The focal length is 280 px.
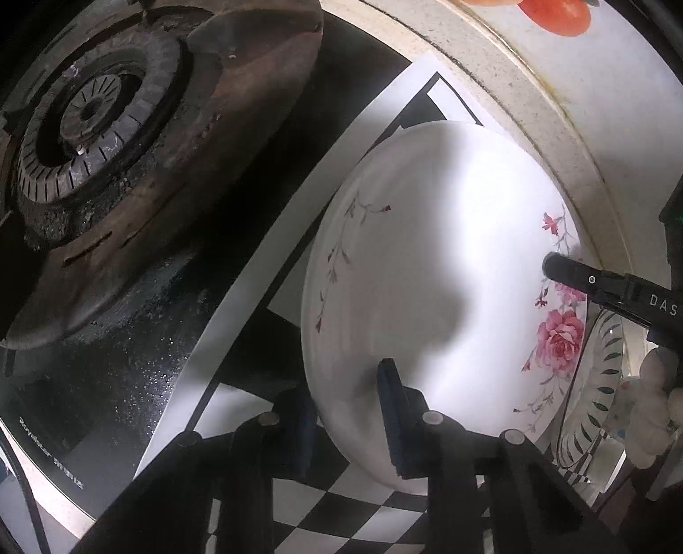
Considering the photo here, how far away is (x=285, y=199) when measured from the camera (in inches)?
4.77

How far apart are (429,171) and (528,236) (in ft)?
0.290

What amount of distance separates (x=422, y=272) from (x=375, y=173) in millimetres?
56

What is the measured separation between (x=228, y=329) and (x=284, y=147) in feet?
0.294

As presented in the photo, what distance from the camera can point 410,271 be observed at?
13.4 cm

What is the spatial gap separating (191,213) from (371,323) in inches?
3.76

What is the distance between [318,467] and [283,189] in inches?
5.73

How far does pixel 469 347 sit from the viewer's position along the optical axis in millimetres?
147

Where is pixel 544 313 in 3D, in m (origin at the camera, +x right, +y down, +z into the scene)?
(0.146, 0.024, 0.156)

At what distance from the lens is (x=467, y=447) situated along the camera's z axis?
0.057 meters

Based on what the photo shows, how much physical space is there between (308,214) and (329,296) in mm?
42

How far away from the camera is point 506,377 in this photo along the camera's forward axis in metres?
0.147

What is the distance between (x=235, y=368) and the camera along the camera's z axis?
0.111m

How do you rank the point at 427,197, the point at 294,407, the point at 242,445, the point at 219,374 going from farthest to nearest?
the point at 427,197 → the point at 219,374 → the point at 294,407 → the point at 242,445

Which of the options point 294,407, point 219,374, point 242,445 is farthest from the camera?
point 219,374

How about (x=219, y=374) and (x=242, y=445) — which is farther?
(x=219, y=374)

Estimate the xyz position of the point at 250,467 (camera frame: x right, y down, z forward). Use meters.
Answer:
(-0.024, 0.048, 0.054)

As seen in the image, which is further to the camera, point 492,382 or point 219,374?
point 492,382

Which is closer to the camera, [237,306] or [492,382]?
[237,306]

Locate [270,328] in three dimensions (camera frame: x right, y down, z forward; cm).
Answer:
(-3.2, 2.3, 11.7)

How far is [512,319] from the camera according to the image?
15.6 cm

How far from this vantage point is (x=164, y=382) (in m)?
0.099

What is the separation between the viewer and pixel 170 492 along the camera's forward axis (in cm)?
4.1
